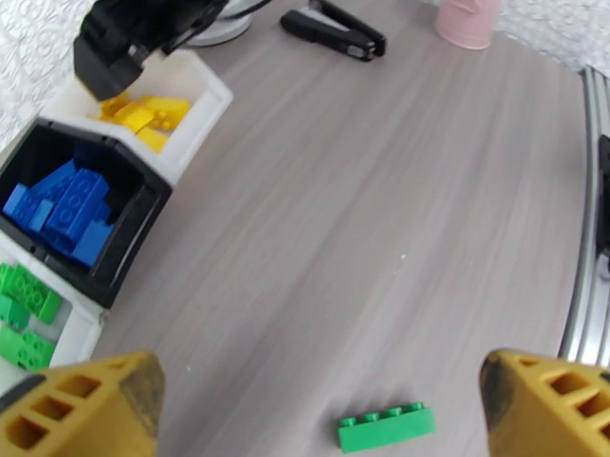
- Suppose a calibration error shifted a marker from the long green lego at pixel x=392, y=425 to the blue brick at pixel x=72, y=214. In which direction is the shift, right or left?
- left
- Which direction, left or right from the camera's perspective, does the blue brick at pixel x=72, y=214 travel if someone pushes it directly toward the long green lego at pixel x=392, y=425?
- right
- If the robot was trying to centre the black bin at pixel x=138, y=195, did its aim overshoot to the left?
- no
